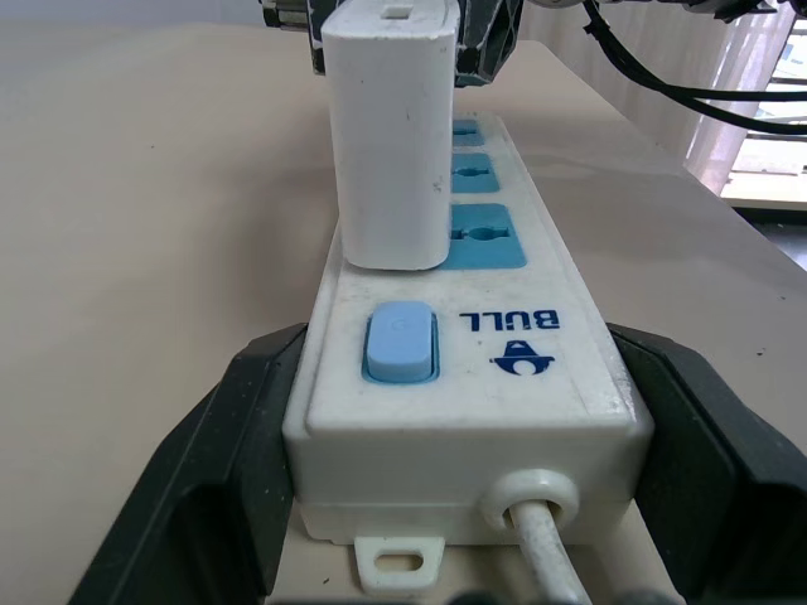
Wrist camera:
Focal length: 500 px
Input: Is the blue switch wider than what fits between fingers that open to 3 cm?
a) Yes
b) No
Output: b
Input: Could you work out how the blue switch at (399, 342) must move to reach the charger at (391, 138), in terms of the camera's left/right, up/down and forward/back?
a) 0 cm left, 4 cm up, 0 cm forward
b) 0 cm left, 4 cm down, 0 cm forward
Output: a
